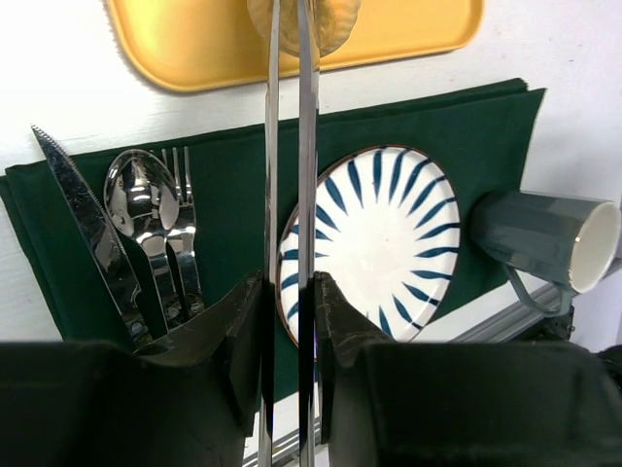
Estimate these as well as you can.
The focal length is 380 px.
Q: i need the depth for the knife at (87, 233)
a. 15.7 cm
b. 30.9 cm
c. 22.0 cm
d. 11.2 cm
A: c.
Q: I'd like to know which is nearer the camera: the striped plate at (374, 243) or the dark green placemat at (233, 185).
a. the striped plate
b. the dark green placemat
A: b.
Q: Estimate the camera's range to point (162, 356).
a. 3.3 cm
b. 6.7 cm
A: b.
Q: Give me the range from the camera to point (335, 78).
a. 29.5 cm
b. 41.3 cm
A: a.
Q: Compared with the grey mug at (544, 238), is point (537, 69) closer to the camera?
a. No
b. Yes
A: a.
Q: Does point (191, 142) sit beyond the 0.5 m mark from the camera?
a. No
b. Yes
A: a.
